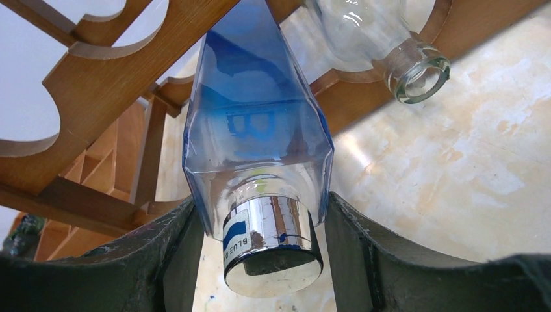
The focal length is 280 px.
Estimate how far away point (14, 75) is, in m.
0.43
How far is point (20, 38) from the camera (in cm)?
40.9
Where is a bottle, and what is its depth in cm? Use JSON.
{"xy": [258, 143], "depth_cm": 11.2}
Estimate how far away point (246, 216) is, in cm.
9.8
